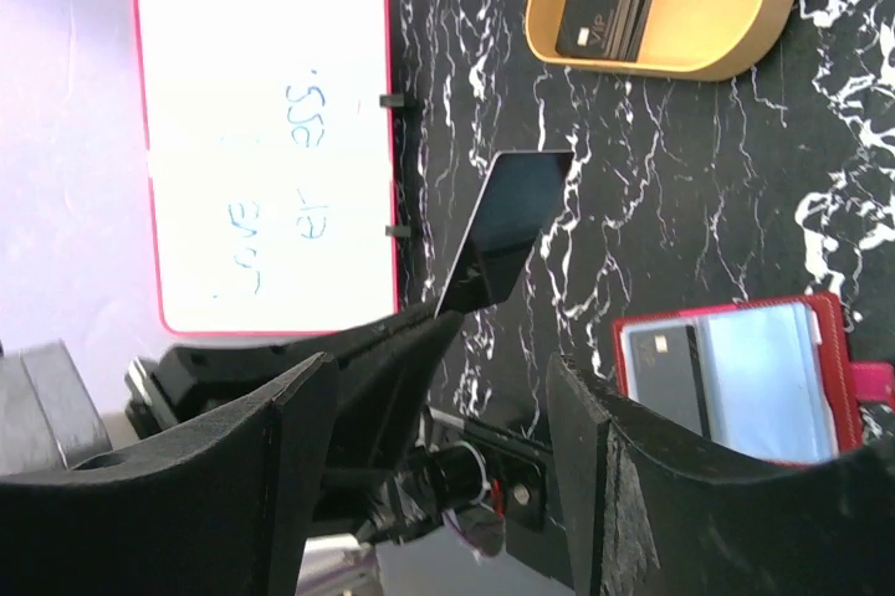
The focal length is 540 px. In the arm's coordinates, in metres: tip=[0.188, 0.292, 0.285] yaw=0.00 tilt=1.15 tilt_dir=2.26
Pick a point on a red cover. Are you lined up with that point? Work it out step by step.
Red cover: pixel (837, 379)
Going straight down, the gripper lands at: (830, 308)
Error right in the picture: about 0.006 m
Error up in the picture: about -0.039 m
Picture right, in the arm's axes = (cos(yaw), sin(yaw)) = (cos(0.00), sin(0.00)) = (1.000, 0.000)
Picture up, in the arm's axes = (-sin(yaw), cos(yaw)) = (0.000, 1.000)
Move = error right * picture right + error up * picture up = 0.006 * (1.000, 0.000) + (-0.039) * (0.000, 1.000) = (0.006, -0.039) m
New position = tip + move = (0.188, 0.292) + (0.006, -0.039) = (0.194, 0.253) m
Distance to move = sqrt(0.006^2 + (-0.039)^2) = 0.039 m
Lined up (within 0.02 m)? 0.039 >= 0.02, so no
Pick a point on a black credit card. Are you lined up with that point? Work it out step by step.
Black credit card: pixel (665, 353)
Going straight down, the gripper lands at: (830, 308)
Error right in the picture: about -0.101 m
Error up in the picture: about -0.039 m
Picture right, in the arm's axes = (cos(yaw), sin(yaw)) = (cos(0.00), sin(0.00)) = (1.000, 0.000)
Picture up, in the arm's axes = (-sin(yaw), cos(yaw)) = (0.000, 1.000)
Move = error right * picture right + error up * picture up = -0.101 * (1.000, 0.000) + (-0.039) * (0.000, 1.000) = (-0.101, -0.039) m
New position = tip + move = (0.188, 0.292) + (-0.101, -0.039) = (0.087, 0.253) m
Distance to move = sqrt((-0.101)^2 + (-0.039)^2) = 0.108 m
Lined up (within 0.02 m)? 0.108 >= 0.02, so no
